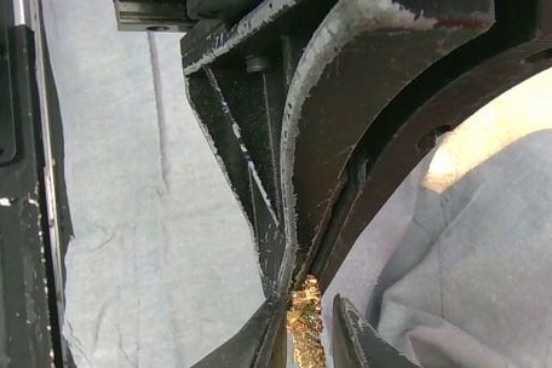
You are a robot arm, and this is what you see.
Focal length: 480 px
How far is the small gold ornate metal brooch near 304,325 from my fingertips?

10 mm

